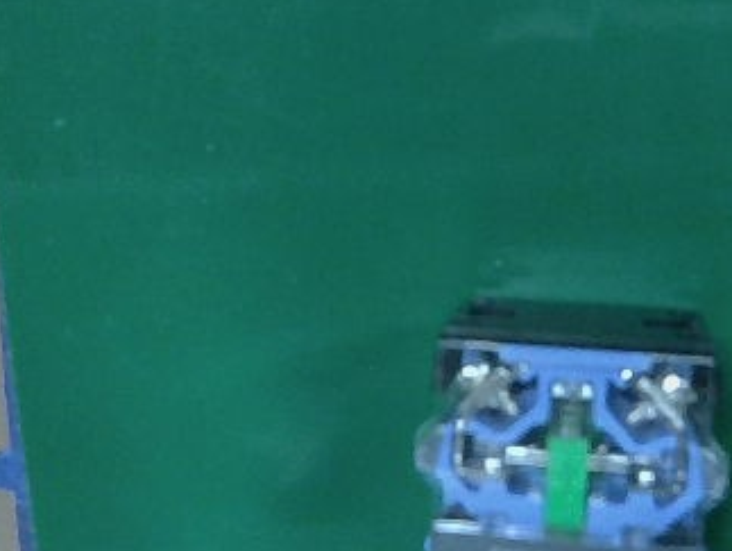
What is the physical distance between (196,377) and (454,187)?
0.049 meters

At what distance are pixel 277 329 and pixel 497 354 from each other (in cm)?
4.0

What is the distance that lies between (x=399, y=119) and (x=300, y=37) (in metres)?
0.018

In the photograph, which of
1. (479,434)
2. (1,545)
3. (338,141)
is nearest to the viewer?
(479,434)

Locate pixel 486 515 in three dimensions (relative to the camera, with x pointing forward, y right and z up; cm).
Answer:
(12.5, 1.4, -2.9)

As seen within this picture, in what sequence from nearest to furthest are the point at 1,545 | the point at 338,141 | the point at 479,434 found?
the point at 479,434, the point at 338,141, the point at 1,545

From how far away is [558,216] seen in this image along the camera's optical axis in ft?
0.469

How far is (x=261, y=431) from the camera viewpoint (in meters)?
0.159

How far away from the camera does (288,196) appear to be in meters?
0.151

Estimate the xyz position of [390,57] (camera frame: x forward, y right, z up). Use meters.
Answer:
(0.144, 0.003, 0.030)

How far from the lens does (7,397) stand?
24.5cm

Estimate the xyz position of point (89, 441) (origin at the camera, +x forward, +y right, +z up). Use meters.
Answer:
(0.165, -0.042, -0.025)

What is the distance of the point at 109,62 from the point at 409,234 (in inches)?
1.93

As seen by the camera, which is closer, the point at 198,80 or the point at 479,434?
the point at 479,434

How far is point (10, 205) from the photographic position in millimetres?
160

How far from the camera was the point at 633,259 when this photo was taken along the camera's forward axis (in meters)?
0.142

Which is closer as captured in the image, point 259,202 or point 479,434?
point 479,434

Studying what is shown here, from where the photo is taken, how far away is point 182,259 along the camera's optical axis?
0.156 metres

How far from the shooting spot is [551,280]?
145 mm

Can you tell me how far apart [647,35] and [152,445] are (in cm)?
9.4

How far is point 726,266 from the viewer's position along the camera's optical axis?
0.139m

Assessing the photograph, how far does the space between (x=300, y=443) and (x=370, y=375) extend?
1.5 centimetres

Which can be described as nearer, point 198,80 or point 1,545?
point 198,80
